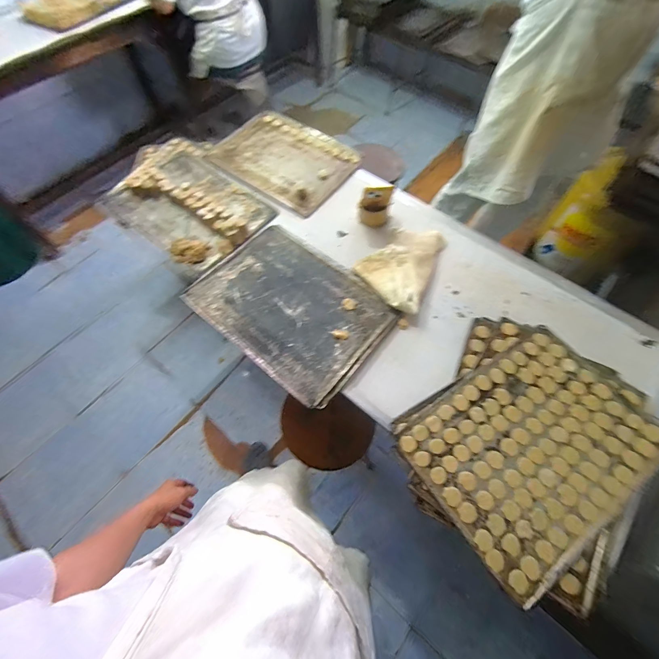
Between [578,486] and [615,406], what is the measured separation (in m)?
0.188

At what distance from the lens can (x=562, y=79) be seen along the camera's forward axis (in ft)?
2.487

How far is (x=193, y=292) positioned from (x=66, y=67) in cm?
172.8

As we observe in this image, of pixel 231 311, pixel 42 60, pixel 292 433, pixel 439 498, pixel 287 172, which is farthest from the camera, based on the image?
pixel 42 60

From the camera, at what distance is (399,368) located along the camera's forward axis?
76.1 centimetres

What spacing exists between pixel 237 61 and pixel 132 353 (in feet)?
5.446

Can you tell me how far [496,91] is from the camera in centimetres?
89.1

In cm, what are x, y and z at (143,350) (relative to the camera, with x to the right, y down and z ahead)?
(-97.7, 11.2, 167.8)

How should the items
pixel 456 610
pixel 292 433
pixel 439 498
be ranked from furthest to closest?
pixel 456 610, pixel 292 433, pixel 439 498

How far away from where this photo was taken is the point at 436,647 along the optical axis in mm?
1197

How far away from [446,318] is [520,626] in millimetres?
1250

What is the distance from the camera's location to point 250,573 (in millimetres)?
319

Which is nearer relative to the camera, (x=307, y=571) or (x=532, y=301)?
(x=307, y=571)

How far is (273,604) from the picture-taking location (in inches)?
11.30

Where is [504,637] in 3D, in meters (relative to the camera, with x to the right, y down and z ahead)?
(0.647, 1.138, 1.178)

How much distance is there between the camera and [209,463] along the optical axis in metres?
1.362

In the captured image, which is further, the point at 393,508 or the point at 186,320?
the point at 186,320

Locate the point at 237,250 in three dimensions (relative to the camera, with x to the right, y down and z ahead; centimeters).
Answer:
(-26.1, -22.2, 90.1)

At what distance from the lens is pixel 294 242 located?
0.928 m

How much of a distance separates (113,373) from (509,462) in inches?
71.24

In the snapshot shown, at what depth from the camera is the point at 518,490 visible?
1.956 feet

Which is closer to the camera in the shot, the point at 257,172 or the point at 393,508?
the point at 257,172

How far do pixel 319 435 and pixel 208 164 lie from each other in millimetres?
964
